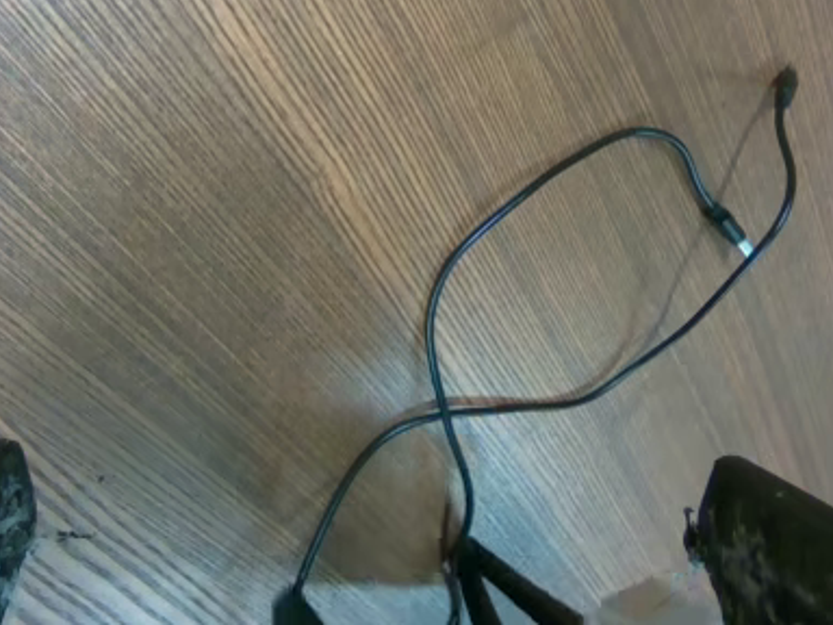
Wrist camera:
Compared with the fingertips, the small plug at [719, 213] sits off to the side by 0.162 m to the right.
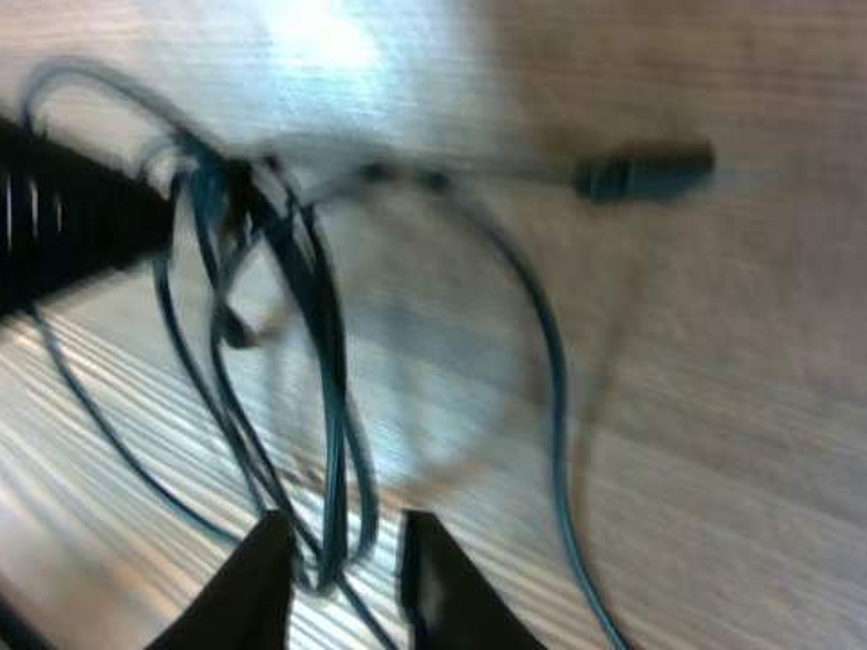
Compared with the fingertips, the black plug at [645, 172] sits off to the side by 0.067 m to the right.
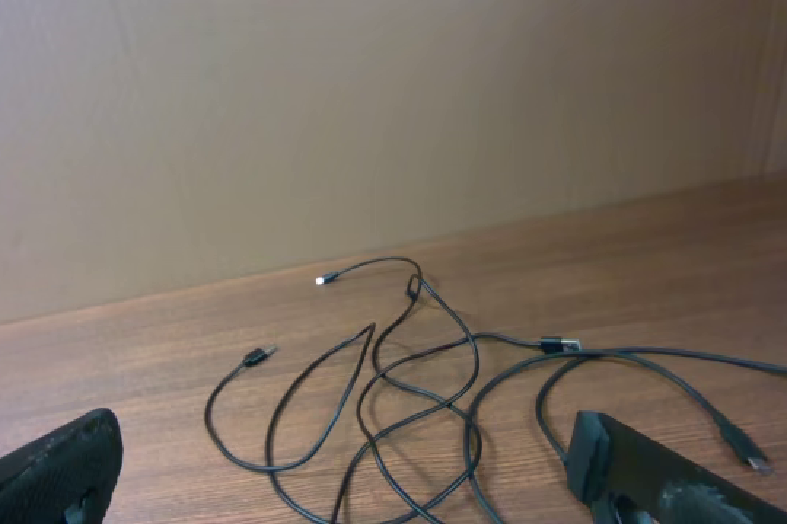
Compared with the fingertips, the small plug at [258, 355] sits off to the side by 0.093 m to the left.
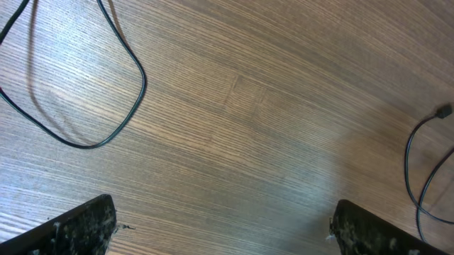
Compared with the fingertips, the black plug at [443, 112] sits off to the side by 0.309 m to the right.
